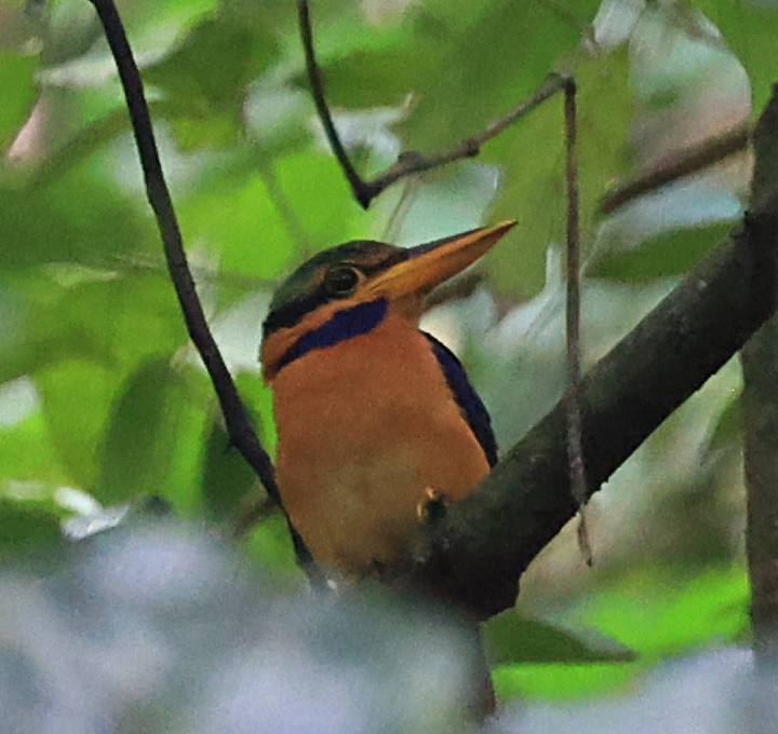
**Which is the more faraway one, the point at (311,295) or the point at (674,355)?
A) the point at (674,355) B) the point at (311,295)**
B

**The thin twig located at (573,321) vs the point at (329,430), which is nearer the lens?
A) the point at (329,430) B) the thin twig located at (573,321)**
B

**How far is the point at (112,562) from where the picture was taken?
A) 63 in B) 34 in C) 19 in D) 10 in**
C

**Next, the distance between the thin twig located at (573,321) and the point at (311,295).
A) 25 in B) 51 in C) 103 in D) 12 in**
D

